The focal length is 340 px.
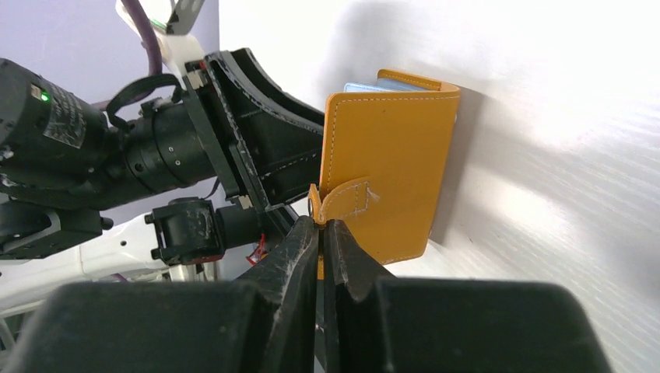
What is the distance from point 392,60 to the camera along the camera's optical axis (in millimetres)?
233

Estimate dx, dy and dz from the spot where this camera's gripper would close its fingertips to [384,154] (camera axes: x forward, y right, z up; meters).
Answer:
(0.014, 0.030, 0.033)

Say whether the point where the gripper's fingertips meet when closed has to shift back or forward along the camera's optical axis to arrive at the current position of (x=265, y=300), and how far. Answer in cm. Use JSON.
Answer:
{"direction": "back", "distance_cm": 10.8}

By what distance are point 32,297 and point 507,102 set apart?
1.652 ft

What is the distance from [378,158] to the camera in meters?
0.163

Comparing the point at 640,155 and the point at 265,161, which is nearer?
the point at 640,155

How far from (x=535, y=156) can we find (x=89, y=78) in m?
0.669

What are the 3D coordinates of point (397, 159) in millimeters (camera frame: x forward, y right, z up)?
(169, 35, 13)

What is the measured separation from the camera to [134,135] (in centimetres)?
21.9

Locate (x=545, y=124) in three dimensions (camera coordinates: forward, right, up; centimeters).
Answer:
(15.5, 10.2, 2.8)

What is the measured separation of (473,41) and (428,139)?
61 millimetres

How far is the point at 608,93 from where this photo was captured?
0.133 meters

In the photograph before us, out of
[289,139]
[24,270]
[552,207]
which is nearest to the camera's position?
[552,207]

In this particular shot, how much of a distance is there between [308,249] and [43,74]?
652 millimetres

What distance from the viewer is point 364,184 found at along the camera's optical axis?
0.544ft

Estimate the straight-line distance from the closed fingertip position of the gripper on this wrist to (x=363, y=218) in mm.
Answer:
35

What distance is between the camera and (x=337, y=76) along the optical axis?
293 mm

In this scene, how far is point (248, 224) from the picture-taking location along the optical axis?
0.483m

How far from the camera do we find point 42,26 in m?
0.507

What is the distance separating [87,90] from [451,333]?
0.711 m

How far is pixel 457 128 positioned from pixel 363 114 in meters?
0.076

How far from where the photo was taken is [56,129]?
6.80 inches

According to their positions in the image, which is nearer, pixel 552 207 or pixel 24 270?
pixel 552 207

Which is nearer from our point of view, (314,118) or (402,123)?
(402,123)

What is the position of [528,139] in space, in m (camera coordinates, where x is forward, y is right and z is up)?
(0.162, 0.098, 0.022)

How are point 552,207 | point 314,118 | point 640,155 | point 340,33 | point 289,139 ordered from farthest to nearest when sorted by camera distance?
point 340,33, point 314,118, point 289,139, point 552,207, point 640,155

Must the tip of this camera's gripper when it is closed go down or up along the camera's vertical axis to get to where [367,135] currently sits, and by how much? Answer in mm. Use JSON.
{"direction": "up", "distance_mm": 41}
